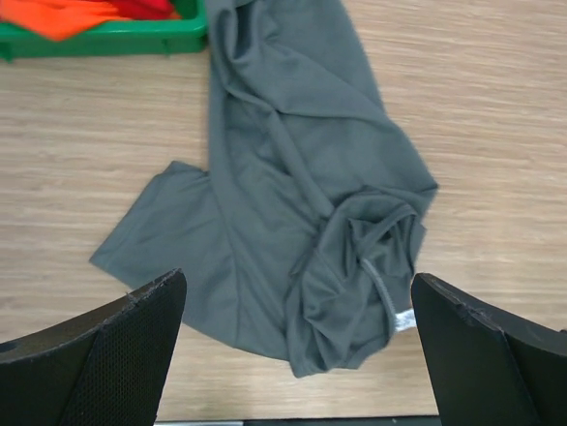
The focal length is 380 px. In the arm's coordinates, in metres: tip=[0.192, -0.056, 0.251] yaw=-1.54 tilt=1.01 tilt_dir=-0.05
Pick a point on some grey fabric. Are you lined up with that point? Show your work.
Grey fabric: pixel (293, 239)
Going straight down, the gripper lands at: (275, 282)
Offset right in the picture ≈ 0.018 m
Offset up in the picture ≈ 0.043 m
Picture right, in the arm's axes = (cos(yaw), sin(yaw)) = (cos(-1.54), sin(-1.54)) = (0.031, -1.000)
Picture up, in the arm's axes = (-sin(yaw), cos(yaw)) = (1.000, 0.031)
Move = offset right × picture right + offset up × picture up = 0.018 × (0.031, -1.000) + 0.043 × (1.000, 0.031) = (0.044, -0.017) m
New position = tip + move = (0.192, -0.056) + (0.044, -0.017) = (0.236, -0.073) m
Distance to move = √(0.044² + (-0.017)²) = 0.047 m
Lined up (within 0.02 m)? 0.047 ≥ 0.02, so no
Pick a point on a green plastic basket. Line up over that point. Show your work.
Green plastic basket: pixel (177, 36)
Going straight down, the gripper lands at: (275, 282)
Offset right in the picture ≈ -0.093 m
Offset up in the picture ≈ 0.222 m
Picture right, in the arm's axes = (cos(yaw), sin(yaw)) = (cos(-1.54), sin(-1.54)) = (0.031, -1.000)
Picture up, in the arm's axes = (-sin(yaw), cos(yaw)) = (1.000, 0.031)
Move = offset right × picture right + offset up × picture up = -0.093 × (0.031, -1.000) + 0.222 × (1.000, 0.031) = (0.219, 0.100) m
New position = tip + move = (0.192, -0.056) + (0.219, 0.100) = (0.411, 0.044) m
Distance to move = √(0.219² + 0.100²) = 0.241 m
Lined up before moving (within 0.02 m)? 0.241 ≥ 0.02, so no
